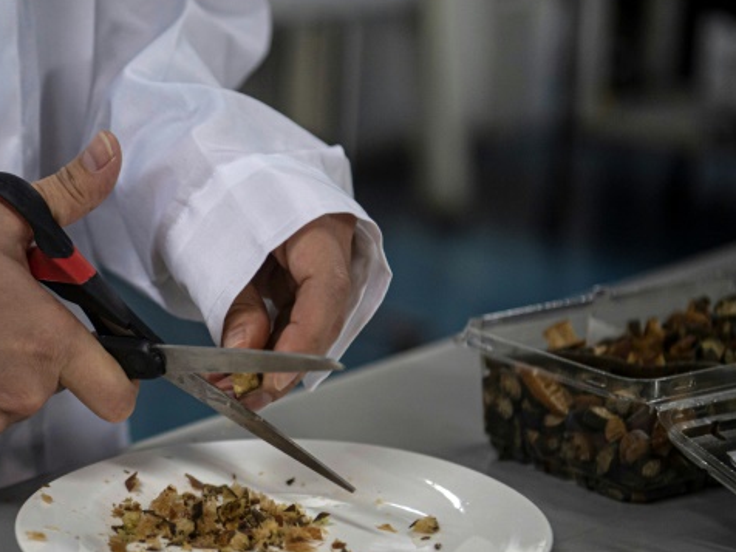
- Give the depth of the white ceramic plate at (x=382, y=497) relative to the camera. [cm] Answer in JSON.
- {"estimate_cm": 82.9}
- How long do you think the scissors blade at (x=252, y=424) is? [cm] Answer in JSON.
- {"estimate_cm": 9.7}
- Distance of the scissors blade at (x=252, y=424) from the lens? [cm] Answer in JSON.
- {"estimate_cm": 82.1}
